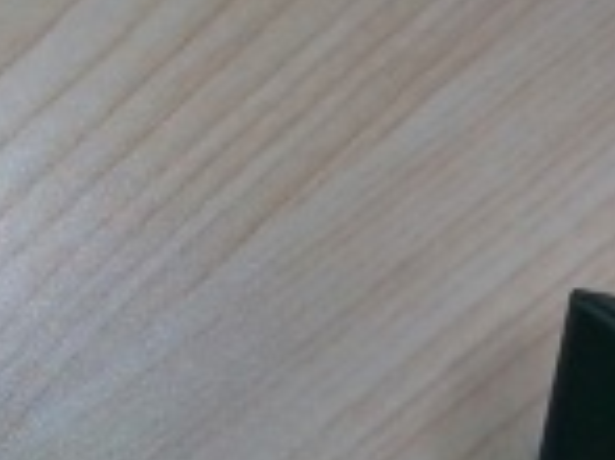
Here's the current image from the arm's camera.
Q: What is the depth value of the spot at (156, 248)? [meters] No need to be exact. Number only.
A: 0.12
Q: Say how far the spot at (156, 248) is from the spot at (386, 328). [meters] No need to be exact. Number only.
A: 0.03
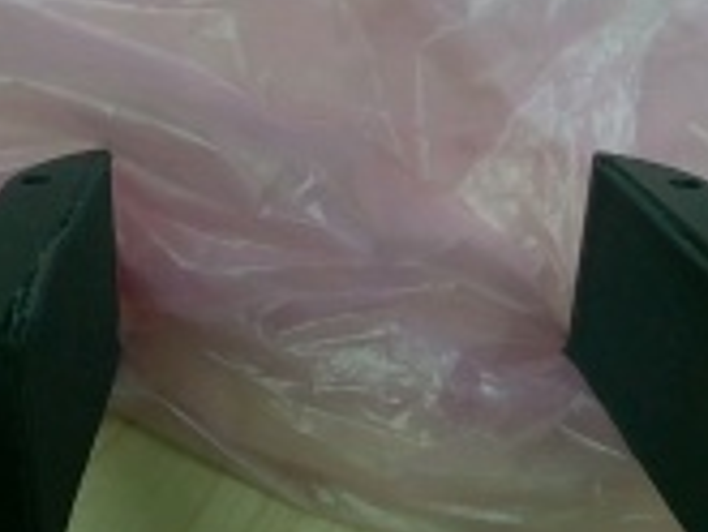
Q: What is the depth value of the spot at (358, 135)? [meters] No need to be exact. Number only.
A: 0.13
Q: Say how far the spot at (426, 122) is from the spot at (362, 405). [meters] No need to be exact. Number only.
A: 0.04
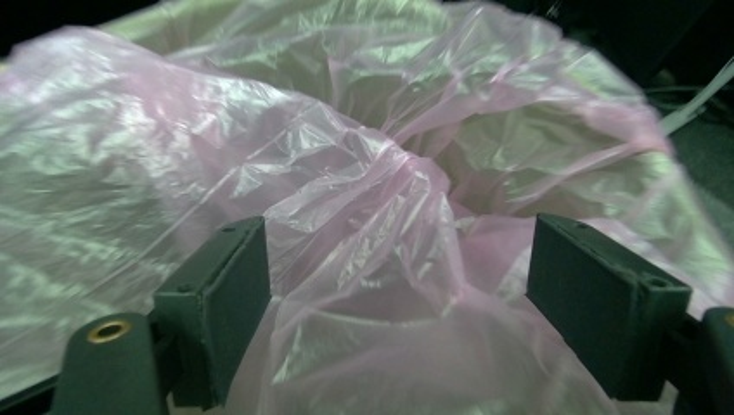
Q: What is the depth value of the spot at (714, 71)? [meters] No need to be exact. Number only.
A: 1.42
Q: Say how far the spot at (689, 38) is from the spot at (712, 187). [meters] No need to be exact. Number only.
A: 0.52
